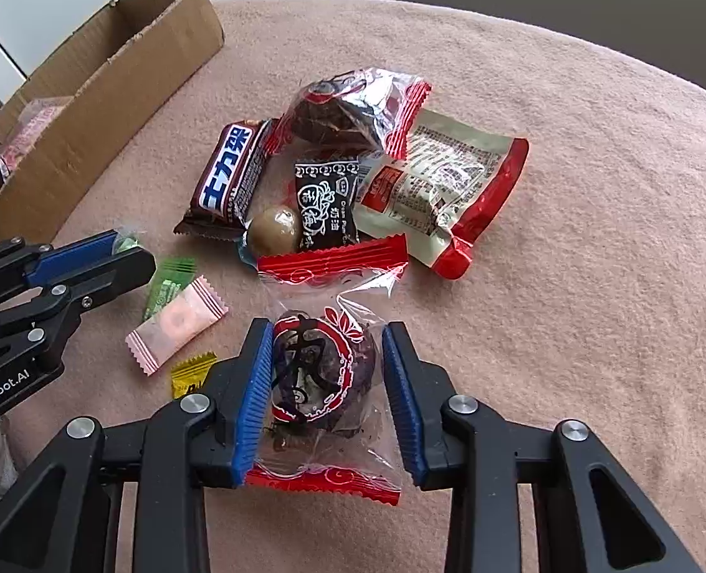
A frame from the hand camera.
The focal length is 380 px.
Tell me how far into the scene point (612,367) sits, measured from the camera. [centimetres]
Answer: 12.4 cm.
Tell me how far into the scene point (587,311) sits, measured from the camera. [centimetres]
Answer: 13.5 cm.
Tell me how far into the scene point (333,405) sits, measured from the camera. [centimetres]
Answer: 10.9 cm.
